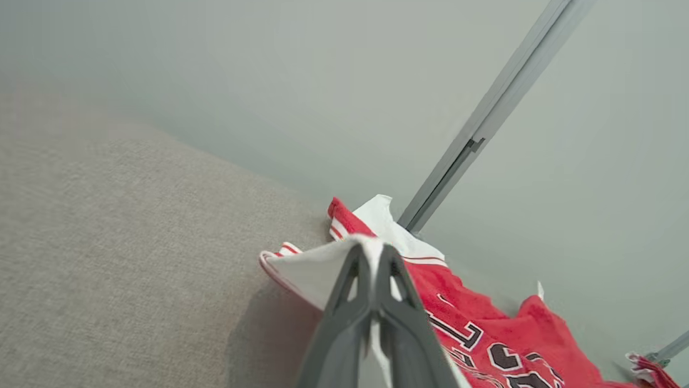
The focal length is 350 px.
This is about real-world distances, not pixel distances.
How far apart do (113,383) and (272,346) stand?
0.091m

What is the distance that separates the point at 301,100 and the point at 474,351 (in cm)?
51.5

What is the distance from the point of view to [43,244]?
9.38 inches

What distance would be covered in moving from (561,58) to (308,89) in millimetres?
475

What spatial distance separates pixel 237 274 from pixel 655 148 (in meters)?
0.863

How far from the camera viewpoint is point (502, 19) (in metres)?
0.591

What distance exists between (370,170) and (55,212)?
1.767ft

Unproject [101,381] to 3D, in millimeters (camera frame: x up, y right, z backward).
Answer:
(-97, -125, -187)

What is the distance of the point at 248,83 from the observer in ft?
2.141

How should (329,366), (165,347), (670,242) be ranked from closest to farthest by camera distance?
(329,366)
(165,347)
(670,242)

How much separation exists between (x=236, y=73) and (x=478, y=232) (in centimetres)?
61.3

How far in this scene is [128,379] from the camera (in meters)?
0.193

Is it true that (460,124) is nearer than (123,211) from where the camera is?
No

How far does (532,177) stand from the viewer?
73.9 cm

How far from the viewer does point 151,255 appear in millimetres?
267

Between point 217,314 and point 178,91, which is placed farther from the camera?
point 178,91

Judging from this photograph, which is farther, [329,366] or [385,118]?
[385,118]

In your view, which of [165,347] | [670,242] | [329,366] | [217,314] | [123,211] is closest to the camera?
[329,366]

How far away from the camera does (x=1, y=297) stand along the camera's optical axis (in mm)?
200

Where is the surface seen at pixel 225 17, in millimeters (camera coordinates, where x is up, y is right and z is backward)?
(288, -194, -601)

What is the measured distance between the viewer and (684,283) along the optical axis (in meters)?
0.839

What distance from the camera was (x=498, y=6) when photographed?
582 millimetres

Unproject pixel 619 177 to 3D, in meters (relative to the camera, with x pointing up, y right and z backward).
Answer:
(0.036, 0.609, -0.722)
